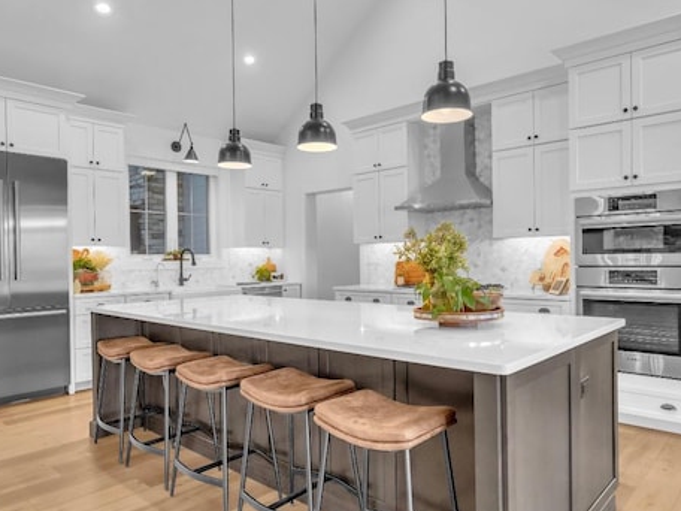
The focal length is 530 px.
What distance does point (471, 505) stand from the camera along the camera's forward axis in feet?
6.49

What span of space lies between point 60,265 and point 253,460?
303 centimetres

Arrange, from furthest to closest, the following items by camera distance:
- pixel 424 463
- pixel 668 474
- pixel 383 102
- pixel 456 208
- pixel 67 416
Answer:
pixel 383 102
pixel 456 208
pixel 67 416
pixel 668 474
pixel 424 463

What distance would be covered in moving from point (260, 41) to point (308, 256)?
104 inches

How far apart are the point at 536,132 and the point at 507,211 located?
72 centimetres

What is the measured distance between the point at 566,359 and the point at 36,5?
16.2 feet

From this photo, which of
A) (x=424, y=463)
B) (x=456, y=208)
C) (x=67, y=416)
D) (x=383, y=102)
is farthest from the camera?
(x=383, y=102)

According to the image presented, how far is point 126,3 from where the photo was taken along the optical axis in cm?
487

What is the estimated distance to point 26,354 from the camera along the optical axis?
15.4 feet

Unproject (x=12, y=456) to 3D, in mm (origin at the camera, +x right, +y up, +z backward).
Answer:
(-2104, -1294, -3444)

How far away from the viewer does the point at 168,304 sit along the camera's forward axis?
150 inches

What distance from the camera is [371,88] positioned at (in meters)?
6.22

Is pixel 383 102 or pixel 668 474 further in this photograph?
pixel 383 102

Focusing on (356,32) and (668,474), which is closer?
(668,474)

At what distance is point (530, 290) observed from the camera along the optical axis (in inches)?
190

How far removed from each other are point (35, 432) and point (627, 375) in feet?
14.2

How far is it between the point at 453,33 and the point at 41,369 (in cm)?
509

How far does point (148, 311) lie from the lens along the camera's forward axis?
3354 millimetres

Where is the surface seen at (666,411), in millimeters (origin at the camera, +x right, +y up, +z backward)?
(2261, -1080, -3529)

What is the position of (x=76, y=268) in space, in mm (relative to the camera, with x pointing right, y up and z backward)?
(-2608, -129, -5328)

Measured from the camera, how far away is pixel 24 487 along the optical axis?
9.69 feet

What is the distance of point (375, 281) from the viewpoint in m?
6.17

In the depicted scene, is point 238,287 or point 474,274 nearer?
point 474,274
